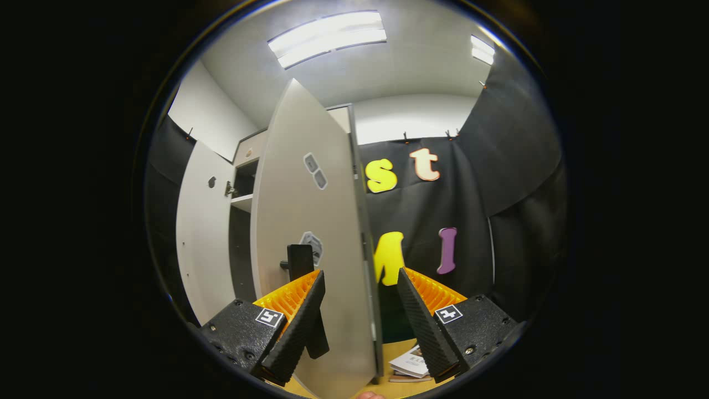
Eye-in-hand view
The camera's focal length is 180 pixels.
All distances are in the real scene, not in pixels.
- what is distance between the spot at pixel x=461, y=89 and the spot at pixel x=452, y=122
- 1.078 m.
- How much distance separates the camera from the spot at pixel x=387, y=306?
- 0.755 m.
- The spot at pixel x=252, y=151 is how far from the camera?
- 0.563 m.
- I'm trying to tell which is farther from the camera, the spot at pixel x=461, y=89 or the spot at pixel x=485, y=265.
- The spot at pixel x=461, y=89.
- Compute the norm of the vector from the spot at pixel x=485, y=265 to the spot at pixel x=252, y=151.
- 1.527 m.
- Estimate the distance from the camera to the spot at pixel x=480, y=99.
- 0.942 m.
- Need depth of the spot at pixel x=489, y=237 from the camera.
- 0.970 m.
